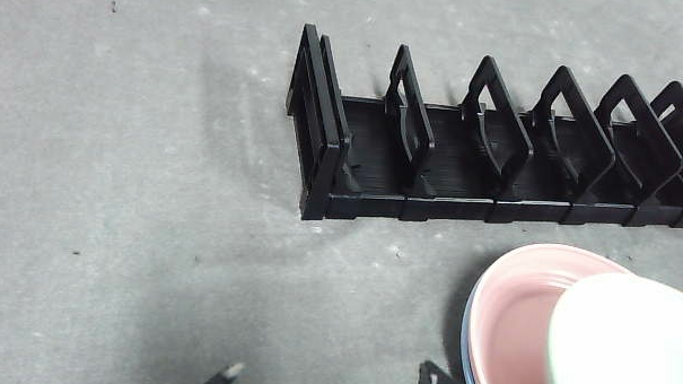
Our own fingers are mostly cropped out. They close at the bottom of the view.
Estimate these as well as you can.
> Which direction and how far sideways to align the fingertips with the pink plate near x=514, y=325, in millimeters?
Right 134 mm.
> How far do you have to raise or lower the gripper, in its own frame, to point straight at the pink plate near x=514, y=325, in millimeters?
Down 108 mm.
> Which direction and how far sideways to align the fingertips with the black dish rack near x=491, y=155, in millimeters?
Right 135 mm.
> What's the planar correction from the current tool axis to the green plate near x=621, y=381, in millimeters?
Right 173 mm, then down 107 mm.
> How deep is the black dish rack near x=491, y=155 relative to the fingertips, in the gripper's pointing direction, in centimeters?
33.1 cm.
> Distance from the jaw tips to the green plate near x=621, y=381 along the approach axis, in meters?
0.158 m.
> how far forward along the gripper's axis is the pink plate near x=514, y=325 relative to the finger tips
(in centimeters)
23.0 cm.
